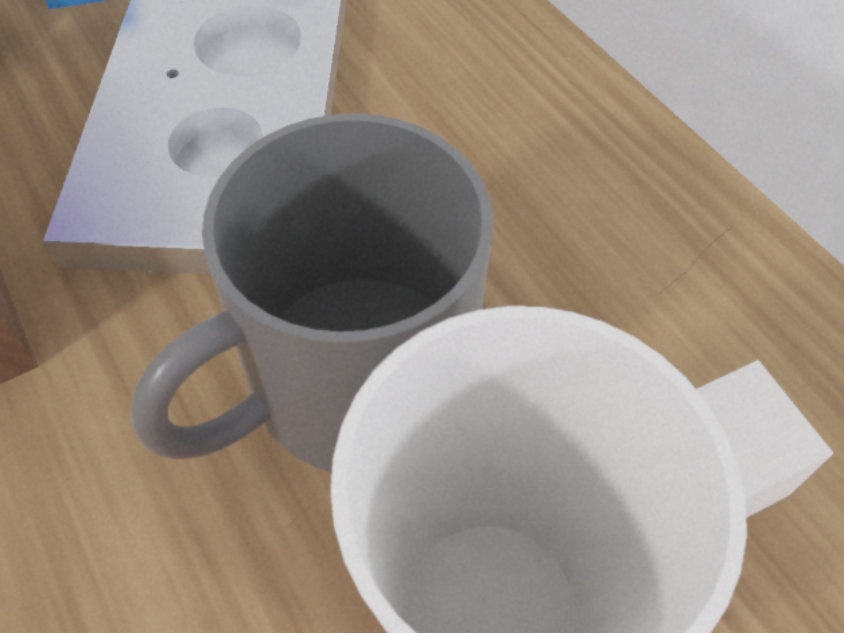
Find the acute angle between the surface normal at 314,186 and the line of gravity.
90 degrees

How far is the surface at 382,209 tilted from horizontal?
90 degrees

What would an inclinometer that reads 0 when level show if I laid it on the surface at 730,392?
0 degrees

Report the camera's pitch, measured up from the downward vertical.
32 degrees

